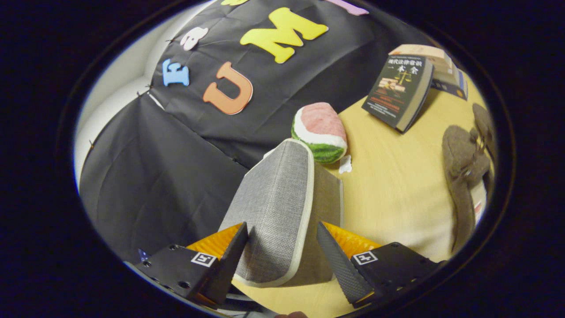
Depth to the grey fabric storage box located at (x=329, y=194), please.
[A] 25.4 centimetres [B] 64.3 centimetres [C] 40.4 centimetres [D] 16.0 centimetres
A
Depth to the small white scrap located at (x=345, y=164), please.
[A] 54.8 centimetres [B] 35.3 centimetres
B
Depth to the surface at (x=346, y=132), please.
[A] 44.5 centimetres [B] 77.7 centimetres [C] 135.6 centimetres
A
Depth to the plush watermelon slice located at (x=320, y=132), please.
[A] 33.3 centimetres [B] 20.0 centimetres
A
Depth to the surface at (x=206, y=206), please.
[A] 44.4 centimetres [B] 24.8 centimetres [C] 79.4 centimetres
C
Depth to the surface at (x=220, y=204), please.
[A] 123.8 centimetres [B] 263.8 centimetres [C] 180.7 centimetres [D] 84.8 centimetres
D
